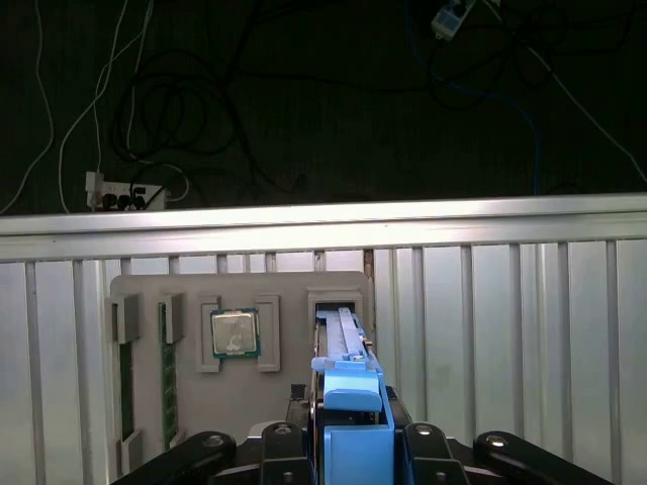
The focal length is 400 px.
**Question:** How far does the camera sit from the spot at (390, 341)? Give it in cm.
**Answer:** 32.5

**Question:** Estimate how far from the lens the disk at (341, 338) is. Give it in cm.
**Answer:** 19.5

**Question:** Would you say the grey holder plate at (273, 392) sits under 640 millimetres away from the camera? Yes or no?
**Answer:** yes

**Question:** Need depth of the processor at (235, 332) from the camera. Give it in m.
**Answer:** 0.305

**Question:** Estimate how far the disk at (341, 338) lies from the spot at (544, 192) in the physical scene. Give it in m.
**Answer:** 1.174

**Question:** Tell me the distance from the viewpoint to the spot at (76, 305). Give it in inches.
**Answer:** 12.8

